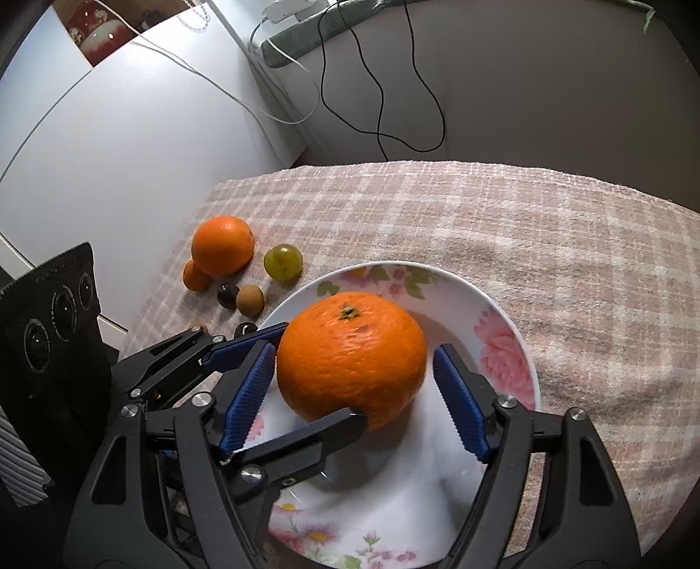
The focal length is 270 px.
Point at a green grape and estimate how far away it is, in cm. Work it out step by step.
Position in the image: (283, 261)
Edge pixels: (273, 247), (295, 280)
Size in the image = √((295 - 273)² + (280 - 247)²) = 40 px
Actual size ≈ 3.5 cm
Distance from the camera = focal length · actual size / size in the image = 270 · 3.5 / 40 = 23.6 cm
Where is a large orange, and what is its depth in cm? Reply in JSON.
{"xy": [350, 359], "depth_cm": 10.4}
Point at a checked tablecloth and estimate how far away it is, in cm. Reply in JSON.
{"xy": [569, 263], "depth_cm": 13.9}
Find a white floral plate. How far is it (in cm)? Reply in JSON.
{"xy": [394, 504], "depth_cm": 10.4}
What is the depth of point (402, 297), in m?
0.156
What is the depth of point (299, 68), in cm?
43.9
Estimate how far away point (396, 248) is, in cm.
20.8
